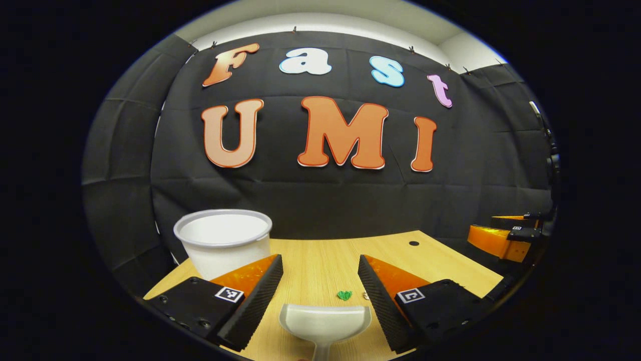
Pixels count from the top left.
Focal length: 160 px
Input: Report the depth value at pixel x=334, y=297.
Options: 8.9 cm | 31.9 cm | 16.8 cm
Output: 31.9 cm
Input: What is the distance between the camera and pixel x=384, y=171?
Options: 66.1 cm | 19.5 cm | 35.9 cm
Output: 66.1 cm
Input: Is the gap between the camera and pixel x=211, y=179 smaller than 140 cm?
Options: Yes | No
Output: Yes
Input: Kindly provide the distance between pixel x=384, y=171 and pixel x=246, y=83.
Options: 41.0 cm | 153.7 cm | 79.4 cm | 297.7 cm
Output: 79.4 cm
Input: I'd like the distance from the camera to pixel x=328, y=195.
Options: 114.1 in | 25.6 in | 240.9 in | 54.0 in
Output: 25.6 in
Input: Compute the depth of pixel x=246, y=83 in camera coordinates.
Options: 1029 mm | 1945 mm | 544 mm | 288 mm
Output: 544 mm
